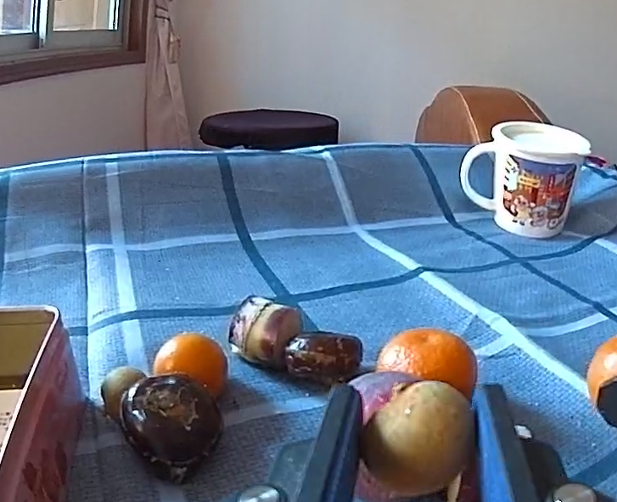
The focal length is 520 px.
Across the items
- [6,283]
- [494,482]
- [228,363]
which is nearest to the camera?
[494,482]

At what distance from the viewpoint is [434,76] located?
7.913 feet

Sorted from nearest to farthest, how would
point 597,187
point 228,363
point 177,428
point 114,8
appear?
point 177,428, point 228,363, point 597,187, point 114,8

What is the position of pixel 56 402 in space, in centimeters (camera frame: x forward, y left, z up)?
(19.6, 11.0, -6.1)

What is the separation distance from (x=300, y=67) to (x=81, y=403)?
2473 mm

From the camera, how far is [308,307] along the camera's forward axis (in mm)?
338

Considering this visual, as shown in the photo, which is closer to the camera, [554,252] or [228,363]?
[228,363]

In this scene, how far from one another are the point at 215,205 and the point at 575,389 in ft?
1.068

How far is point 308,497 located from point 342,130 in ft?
8.498

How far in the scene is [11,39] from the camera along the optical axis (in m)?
1.449

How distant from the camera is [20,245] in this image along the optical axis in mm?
373

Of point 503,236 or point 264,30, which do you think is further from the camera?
point 264,30

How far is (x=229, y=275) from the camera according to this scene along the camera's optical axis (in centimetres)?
37.6

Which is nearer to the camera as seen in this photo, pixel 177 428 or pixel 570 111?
pixel 177 428

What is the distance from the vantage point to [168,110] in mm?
2365

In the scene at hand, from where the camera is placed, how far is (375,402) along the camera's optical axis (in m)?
0.176

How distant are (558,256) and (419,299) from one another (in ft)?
0.572

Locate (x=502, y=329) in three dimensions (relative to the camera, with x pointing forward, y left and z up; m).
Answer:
(0.297, -0.117, -0.048)

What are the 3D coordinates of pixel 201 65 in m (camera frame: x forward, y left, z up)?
(2.544, 0.583, 0.946)

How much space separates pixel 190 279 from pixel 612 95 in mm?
2648

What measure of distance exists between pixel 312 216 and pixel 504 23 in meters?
2.287

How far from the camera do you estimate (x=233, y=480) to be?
0.197 meters

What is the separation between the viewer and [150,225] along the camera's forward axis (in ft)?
1.379
